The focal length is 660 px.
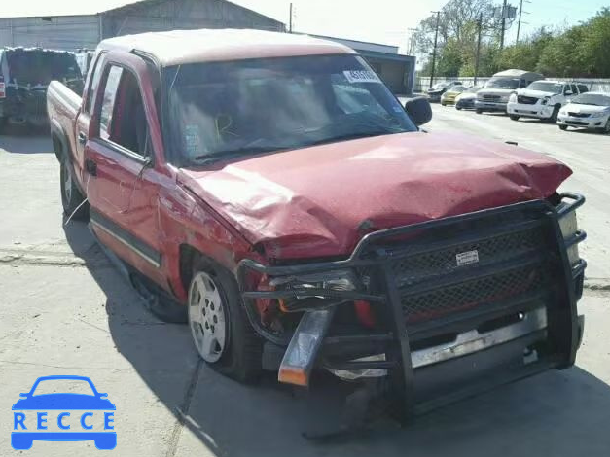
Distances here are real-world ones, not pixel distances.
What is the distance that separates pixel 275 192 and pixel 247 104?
3.87ft

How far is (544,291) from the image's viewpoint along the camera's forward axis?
3427mm

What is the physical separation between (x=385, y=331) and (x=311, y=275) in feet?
1.37

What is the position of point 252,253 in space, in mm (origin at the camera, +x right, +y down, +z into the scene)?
(-250, 118, 3147)

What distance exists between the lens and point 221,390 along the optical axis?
12.5ft

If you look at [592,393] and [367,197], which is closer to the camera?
[367,197]

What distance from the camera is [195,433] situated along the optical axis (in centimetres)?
342

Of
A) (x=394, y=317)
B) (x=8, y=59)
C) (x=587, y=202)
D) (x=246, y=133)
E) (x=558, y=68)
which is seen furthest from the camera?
(x=558, y=68)

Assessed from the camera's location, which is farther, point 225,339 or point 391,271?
point 225,339

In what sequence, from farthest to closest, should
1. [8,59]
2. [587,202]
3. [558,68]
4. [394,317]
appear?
[558,68] > [8,59] > [587,202] > [394,317]

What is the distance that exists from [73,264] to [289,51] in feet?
9.60

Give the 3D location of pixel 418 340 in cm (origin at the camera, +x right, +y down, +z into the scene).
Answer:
(53, 52, 307)

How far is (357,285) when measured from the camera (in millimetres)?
2984

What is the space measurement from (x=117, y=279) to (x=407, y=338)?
3509 millimetres

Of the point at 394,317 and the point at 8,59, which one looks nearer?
the point at 394,317

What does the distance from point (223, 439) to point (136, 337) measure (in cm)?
146

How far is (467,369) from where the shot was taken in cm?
317

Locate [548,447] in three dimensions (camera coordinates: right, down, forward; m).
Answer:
(1.21, 1.09, 3.30)

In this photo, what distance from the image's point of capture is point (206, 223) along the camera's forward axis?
346 centimetres

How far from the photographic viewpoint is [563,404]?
3.71 metres

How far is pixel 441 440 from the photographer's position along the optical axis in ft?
10.9

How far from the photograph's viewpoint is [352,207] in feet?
10.2

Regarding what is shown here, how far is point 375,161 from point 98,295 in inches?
112
